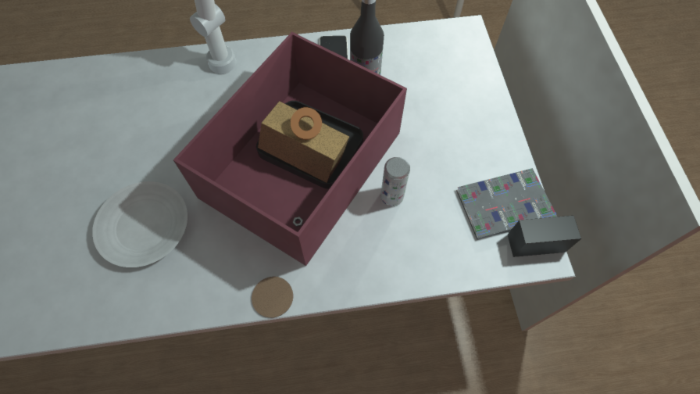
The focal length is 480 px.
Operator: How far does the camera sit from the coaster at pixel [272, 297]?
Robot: approximately 98.6 cm
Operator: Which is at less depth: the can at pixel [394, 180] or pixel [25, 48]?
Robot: the can at pixel [394, 180]
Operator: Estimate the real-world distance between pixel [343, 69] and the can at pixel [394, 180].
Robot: approximately 29.7 cm
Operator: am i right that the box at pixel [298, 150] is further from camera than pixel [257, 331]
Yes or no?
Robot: no
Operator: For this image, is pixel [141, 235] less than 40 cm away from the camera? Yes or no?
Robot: no
